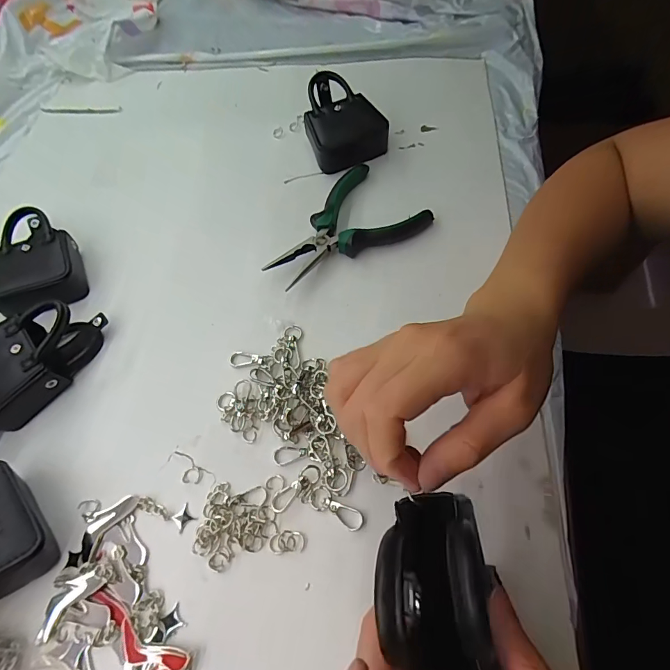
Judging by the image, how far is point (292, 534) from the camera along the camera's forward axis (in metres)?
0.266

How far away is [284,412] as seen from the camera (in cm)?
30.0

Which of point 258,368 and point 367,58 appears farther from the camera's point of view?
point 367,58

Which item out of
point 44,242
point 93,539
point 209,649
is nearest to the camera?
point 209,649

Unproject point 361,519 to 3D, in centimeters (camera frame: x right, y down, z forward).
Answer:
(1.7, 12.2, 26.7)

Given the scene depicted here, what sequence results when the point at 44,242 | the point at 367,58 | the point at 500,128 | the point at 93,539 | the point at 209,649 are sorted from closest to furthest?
the point at 209,649 → the point at 93,539 → the point at 44,242 → the point at 500,128 → the point at 367,58

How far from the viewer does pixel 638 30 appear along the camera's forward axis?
97.4cm

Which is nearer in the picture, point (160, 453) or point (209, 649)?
point (209, 649)

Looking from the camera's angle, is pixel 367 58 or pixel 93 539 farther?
pixel 367 58

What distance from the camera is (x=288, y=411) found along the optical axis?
0.300m

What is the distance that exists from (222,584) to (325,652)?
0.247 ft

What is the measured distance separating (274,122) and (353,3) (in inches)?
9.92

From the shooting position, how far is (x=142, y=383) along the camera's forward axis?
1.109ft

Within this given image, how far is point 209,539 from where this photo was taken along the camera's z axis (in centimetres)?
26.7

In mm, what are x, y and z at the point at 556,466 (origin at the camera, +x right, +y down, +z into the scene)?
(151, 90, 275)

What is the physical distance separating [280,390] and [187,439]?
7.8cm

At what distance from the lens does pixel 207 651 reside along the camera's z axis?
0.242 metres

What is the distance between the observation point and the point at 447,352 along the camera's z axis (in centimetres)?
17.5

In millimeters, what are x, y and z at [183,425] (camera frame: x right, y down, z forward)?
(-118, 70, 312)

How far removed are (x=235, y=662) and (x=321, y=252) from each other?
0.973 feet

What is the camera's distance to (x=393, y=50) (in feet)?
1.677

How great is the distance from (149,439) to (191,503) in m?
0.066

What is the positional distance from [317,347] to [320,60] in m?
0.405
